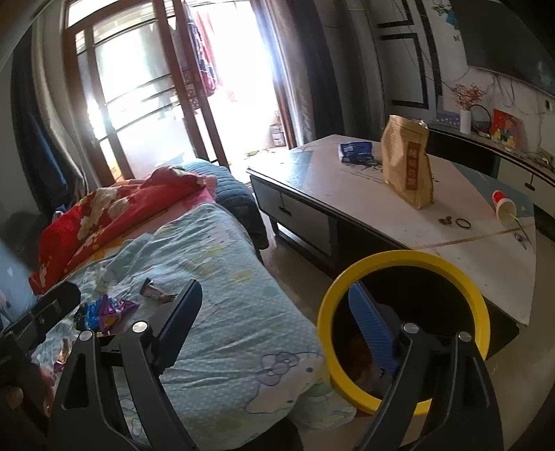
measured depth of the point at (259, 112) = 249 cm
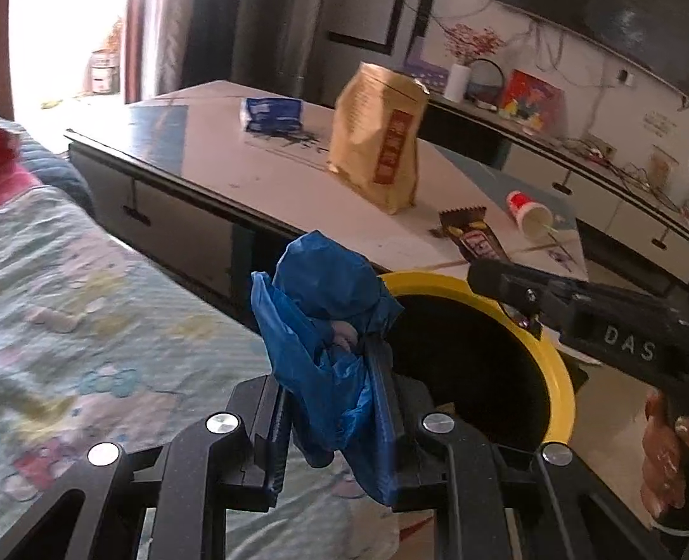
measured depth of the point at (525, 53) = 168 cm
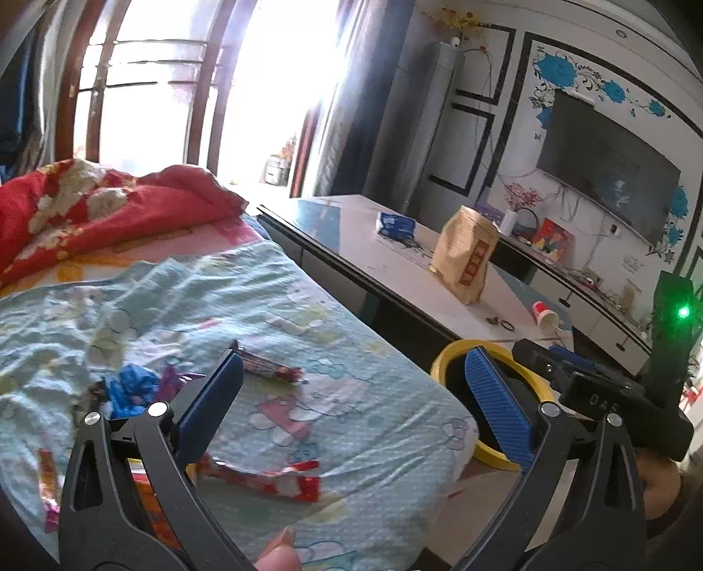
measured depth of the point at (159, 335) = 24 cm
